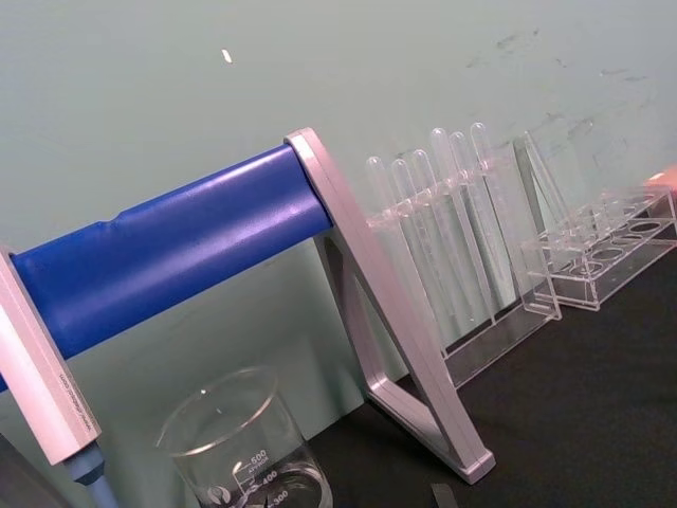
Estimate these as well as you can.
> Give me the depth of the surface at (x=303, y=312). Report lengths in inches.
I'd say 18.5 in.
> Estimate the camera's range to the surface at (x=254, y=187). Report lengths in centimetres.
28.7 cm or so.
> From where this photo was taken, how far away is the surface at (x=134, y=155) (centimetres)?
Close to 40.5 cm.
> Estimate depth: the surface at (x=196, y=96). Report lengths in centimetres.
Around 42.1 cm.
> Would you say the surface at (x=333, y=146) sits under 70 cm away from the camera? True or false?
true
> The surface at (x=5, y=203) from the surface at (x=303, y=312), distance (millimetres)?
Around 299 mm, point to point.
